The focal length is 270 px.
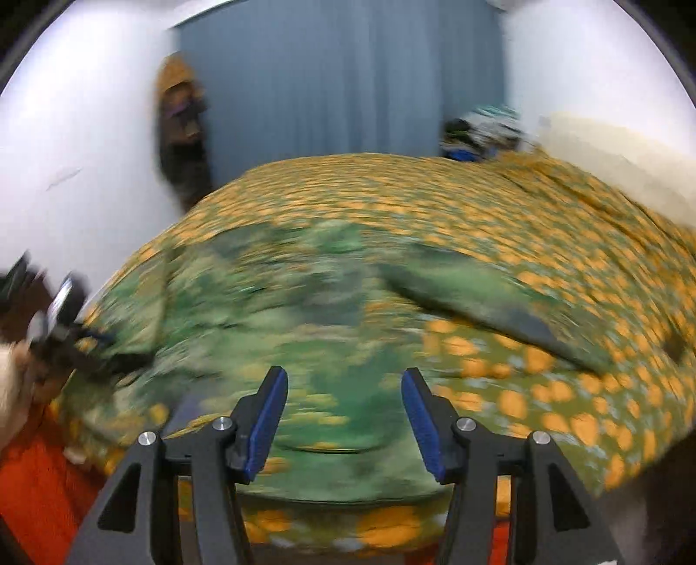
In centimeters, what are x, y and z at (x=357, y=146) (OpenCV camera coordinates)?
(12.9, -135.5, 208.6)

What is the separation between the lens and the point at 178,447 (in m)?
0.065

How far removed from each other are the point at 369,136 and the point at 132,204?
209.8cm

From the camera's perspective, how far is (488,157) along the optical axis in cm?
183.7

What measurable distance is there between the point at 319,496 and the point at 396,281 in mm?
315

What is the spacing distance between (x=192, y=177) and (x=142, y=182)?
1.607 feet

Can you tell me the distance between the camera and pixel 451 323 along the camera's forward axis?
0.356 m

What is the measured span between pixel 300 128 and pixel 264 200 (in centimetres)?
159.1

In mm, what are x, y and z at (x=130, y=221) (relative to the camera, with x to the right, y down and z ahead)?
(-1731, -633, 1602)

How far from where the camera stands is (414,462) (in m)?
0.181

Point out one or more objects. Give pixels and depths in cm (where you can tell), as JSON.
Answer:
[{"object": "jacket", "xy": [270, 313], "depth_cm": 36.8}, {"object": "cream pillow", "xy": [609, 148]}]

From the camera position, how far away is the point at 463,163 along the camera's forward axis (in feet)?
4.572

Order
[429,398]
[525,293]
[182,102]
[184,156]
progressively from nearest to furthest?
1. [429,398]
2. [525,293]
3. [182,102]
4. [184,156]

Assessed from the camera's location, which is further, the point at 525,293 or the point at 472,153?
the point at 472,153

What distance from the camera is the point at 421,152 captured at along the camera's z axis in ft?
6.639

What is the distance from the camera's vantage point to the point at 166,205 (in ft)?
6.589

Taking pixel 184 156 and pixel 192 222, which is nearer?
pixel 192 222

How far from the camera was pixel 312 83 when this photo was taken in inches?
68.11
